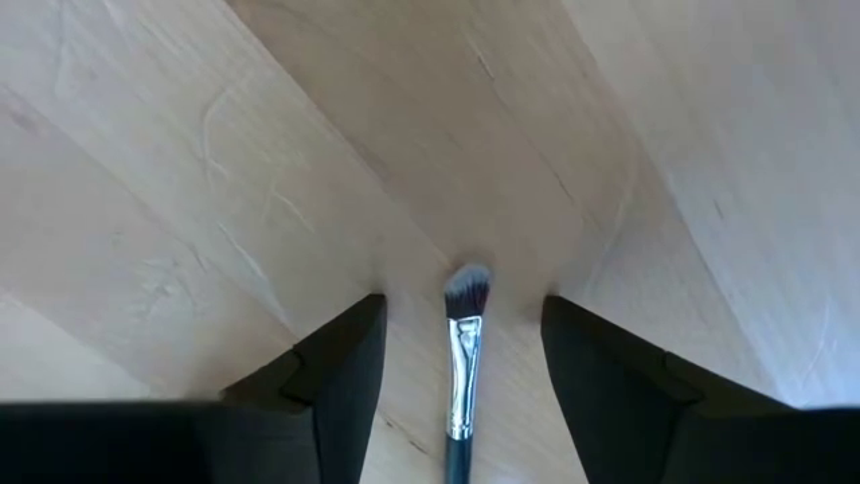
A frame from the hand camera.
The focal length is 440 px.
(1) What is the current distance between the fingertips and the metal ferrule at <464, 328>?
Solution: 0.5 centimetres
